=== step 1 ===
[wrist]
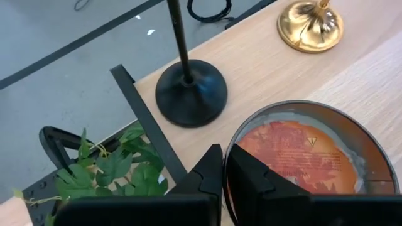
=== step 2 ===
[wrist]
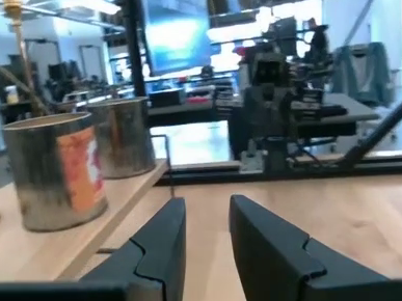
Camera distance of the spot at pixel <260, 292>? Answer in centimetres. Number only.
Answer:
8.0
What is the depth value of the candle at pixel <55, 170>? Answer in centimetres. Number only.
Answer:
25.7
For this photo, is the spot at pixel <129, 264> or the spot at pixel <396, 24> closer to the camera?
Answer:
spot at pixel <129, 264>
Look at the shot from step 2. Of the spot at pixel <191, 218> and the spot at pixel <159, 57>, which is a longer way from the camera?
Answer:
spot at pixel <159, 57>
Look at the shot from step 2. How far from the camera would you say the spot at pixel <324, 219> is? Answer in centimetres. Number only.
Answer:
56.6
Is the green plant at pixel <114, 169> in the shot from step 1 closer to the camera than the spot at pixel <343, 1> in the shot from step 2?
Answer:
yes
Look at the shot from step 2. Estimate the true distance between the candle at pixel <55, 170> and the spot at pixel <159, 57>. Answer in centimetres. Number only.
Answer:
100.5
